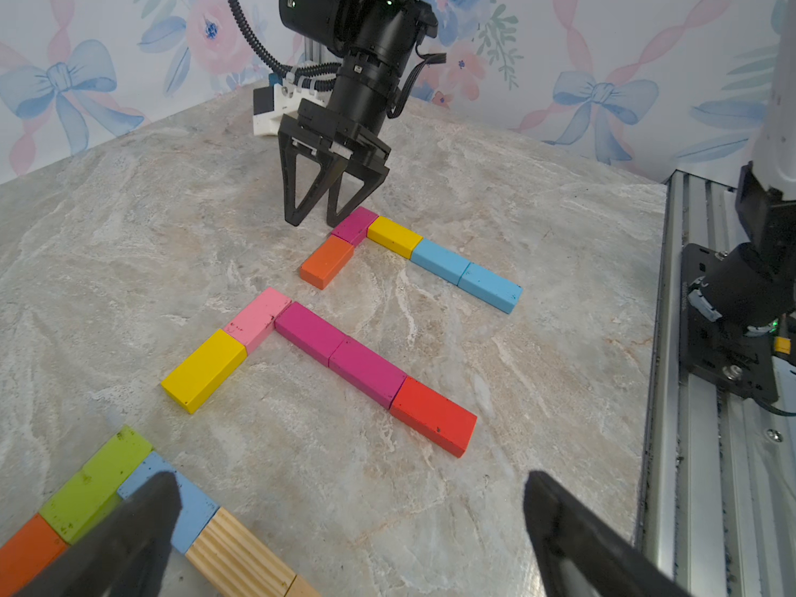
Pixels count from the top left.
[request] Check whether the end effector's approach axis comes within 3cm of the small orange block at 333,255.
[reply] no
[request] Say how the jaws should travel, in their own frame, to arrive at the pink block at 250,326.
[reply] 8.9cm left, then 8.8cm down, then 20.1cm forward
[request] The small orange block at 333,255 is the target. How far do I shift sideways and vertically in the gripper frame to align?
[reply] 2.0cm left, then 6.3cm down
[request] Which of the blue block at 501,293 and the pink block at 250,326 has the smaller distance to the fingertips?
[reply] the pink block
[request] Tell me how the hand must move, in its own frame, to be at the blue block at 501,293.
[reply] 15.0cm right, then 8.8cm down, then 25.5cm forward
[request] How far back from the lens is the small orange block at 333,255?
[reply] 38.0cm
